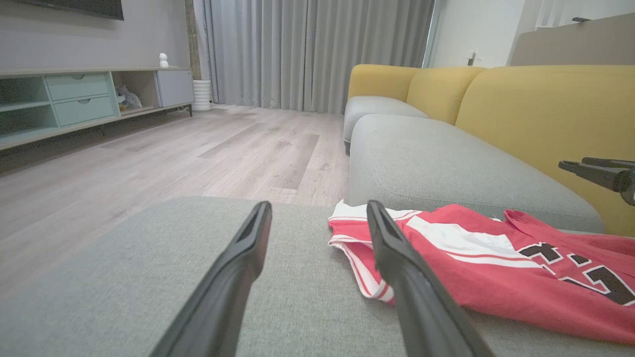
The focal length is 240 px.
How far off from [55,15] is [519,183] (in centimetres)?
266.9

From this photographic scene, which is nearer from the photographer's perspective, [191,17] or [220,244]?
[220,244]

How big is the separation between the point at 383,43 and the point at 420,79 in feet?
4.149

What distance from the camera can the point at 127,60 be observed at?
6.809 feet

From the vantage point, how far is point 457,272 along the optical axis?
208mm

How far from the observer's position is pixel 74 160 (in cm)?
137.8

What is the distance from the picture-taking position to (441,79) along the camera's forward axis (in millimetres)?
1673

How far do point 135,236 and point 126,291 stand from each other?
108 mm

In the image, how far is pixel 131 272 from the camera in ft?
0.812

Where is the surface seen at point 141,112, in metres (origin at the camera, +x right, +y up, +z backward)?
(-1.446, 0.633, -1.941)

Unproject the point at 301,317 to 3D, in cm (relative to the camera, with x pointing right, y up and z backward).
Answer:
(-1.4, -10.9, -20.6)

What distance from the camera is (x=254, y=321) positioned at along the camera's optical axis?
0.200 meters

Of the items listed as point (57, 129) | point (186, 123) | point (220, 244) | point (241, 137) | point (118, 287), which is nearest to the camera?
point (118, 287)

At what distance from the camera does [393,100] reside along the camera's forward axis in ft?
7.198

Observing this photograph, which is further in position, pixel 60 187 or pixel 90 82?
pixel 90 82

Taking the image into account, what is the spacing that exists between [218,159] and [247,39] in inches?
95.33

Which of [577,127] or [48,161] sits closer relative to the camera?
[577,127]

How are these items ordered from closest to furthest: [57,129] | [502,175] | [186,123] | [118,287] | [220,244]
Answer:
[118,287]
[220,244]
[502,175]
[57,129]
[186,123]

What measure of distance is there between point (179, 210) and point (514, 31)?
2.007 meters

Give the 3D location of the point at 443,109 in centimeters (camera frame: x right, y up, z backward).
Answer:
(81.7, 52.5, -157.1)

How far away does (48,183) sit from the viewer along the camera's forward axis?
44.14 inches

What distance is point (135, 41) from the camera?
212.7 centimetres

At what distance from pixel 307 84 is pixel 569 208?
324.7cm
